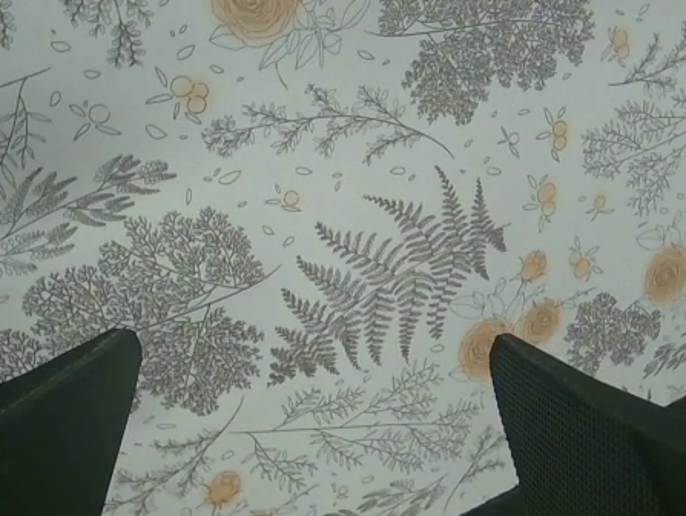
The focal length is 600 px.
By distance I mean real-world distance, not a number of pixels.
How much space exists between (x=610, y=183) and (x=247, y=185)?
0.742 feet

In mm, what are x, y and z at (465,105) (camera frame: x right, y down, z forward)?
(64, -80, 319)

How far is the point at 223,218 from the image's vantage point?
28.2 cm

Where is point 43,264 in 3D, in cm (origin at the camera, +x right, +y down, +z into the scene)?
(-13.0, 0.3, 25.5)

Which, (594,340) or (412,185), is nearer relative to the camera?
(412,185)

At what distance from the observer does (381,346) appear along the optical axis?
0.34 metres

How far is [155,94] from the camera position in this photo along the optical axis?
0.841 ft

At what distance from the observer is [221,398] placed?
306 mm

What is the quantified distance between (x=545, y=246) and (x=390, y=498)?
0.592ft

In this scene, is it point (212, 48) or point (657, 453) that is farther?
point (212, 48)

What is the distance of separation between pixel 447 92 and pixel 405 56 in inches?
1.20

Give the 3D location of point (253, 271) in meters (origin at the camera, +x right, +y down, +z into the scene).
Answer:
(-0.044, 0.006, 0.295)

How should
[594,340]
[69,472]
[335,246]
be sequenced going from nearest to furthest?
1. [69,472]
2. [335,246]
3. [594,340]

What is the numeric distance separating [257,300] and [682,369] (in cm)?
33.6

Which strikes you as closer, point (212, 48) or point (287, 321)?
point (212, 48)

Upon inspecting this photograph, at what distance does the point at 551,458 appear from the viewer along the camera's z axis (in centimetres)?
11.0

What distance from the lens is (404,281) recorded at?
0.33 metres

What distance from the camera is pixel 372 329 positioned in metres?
0.33

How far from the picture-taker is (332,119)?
291 mm

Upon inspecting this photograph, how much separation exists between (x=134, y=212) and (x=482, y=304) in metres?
0.20

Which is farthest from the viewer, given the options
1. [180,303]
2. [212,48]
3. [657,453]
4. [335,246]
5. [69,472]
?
[335,246]

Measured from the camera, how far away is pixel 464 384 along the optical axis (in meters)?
0.37

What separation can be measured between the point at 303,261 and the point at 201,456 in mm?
116
